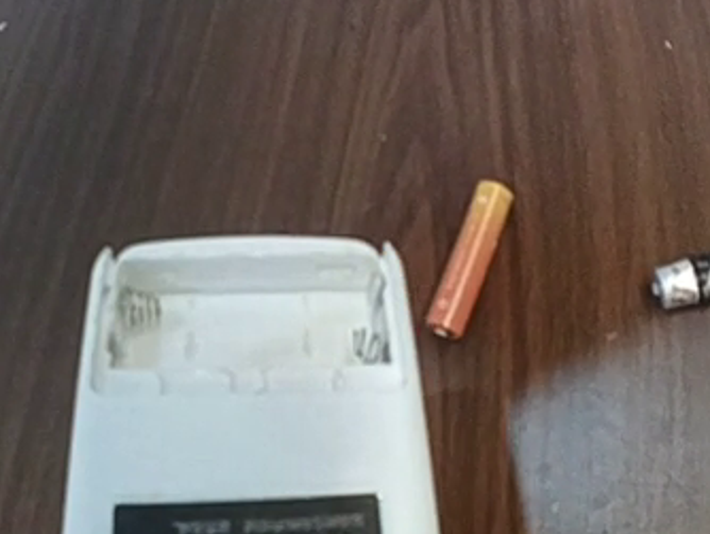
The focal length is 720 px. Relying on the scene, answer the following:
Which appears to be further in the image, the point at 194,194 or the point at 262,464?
the point at 194,194

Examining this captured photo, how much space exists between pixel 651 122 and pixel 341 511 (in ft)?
0.49

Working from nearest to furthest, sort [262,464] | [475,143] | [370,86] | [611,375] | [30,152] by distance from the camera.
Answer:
[262,464], [611,375], [475,143], [370,86], [30,152]

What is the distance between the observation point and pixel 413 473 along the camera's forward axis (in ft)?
0.33

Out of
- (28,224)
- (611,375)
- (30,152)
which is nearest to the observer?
(611,375)

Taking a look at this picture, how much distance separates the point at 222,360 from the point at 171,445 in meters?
0.02

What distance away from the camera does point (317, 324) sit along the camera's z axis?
0.12 metres

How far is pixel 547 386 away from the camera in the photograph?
0.570 feet

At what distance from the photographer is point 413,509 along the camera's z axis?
0.10 metres

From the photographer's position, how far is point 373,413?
4.09 inches

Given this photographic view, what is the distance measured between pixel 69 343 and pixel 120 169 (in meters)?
0.07

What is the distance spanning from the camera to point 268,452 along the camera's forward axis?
98 mm

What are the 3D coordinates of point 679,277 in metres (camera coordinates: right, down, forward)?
(0.079, 0.001, 0.163)

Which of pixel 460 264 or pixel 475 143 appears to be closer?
pixel 460 264

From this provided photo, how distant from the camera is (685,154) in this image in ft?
0.60

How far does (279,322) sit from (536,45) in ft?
0.47

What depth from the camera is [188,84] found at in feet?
0.90

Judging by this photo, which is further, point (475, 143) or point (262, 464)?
point (475, 143)

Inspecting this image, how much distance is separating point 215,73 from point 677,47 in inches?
6.62

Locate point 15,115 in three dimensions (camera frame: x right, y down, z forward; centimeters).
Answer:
(-16.5, -7.8, 32.2)

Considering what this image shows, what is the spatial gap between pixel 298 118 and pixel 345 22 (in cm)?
4.3

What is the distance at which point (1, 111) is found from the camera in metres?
0.33

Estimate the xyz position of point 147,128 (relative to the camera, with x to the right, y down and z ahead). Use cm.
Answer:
(-8.1, -5.6, 27.4)
